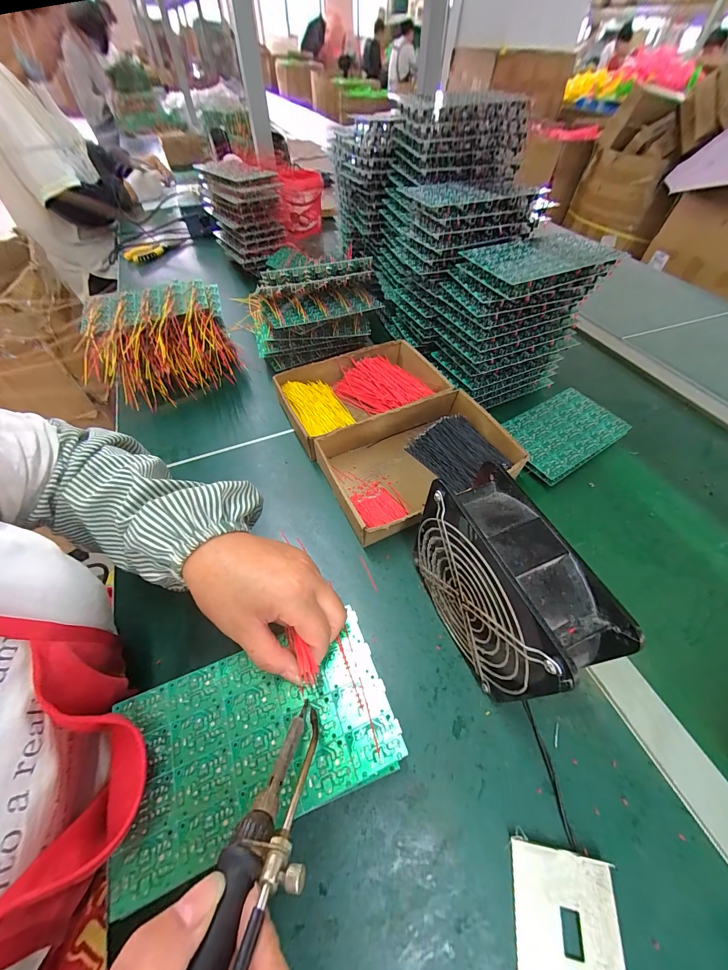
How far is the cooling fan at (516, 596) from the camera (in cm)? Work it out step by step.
Opposite edges: (435, 479), (564, 692)
Physical size ≈ 20.6 cm
Apparent size = √((564 − 435)² + (692 − 479)²) = 249 px
Focal length ≈ 330 px
Depth = focal length × physical size ÷ apparent size = 330 × 20.6 ÷ 249 = 27.3 cm
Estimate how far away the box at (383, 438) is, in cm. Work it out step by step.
Opposite edges: (343, 513), (510, 435)
Physical size ≈ 26.0 cm
Apparent size = √((510 − 343)² + (513 − 435)²) = 184 px
Depth = focal length × physical size ÷ apparent size = 330 × 26.0 ÷ 184 = 46.6 cm
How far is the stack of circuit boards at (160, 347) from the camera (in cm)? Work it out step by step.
Opposite edges: (82, 348), (237, 349)
Physical size ≈ 24.3 cm
Apparent size = √((237 − 82)² + (349 − 348)²) = 155 px
Depth = focal length × physical size ÷ apparent size = 330 × 24.3 ÷ 155 = 51.7 cm
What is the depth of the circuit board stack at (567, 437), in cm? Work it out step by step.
Opposite edges: (529, 472), (615, 415)
Physical size ≈ 14.6 cm
Apparent size = √((615 − 529)² + (472 − 415)²) = 103 px
Depth = focal length × physical size ÷ apparent size = 330 × 14.6 ÷ 103 = 46.8 cm
